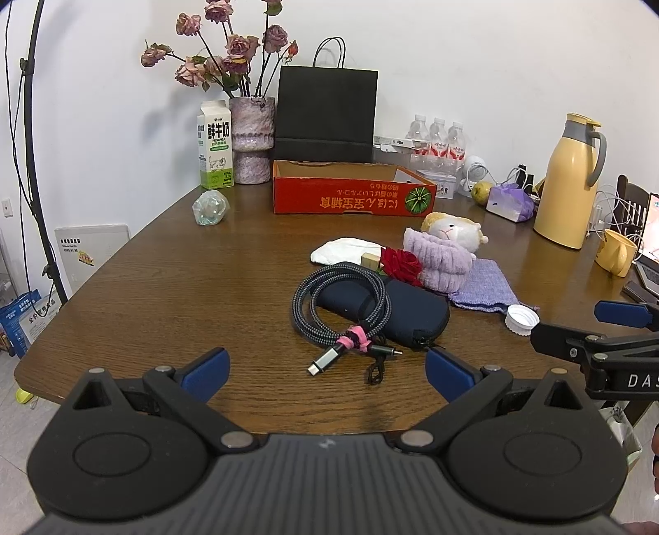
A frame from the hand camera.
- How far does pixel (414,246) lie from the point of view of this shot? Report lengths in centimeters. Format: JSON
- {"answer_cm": 36.0}
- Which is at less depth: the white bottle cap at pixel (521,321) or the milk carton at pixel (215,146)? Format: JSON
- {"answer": "white bottle cap"}
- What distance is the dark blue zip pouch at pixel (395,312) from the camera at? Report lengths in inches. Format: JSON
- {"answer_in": 10.8}
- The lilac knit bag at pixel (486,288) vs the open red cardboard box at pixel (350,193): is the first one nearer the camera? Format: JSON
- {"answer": true}
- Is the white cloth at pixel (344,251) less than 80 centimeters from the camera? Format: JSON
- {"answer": true}
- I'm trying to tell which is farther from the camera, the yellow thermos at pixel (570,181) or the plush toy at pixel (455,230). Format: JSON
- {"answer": "yellow thermos"}
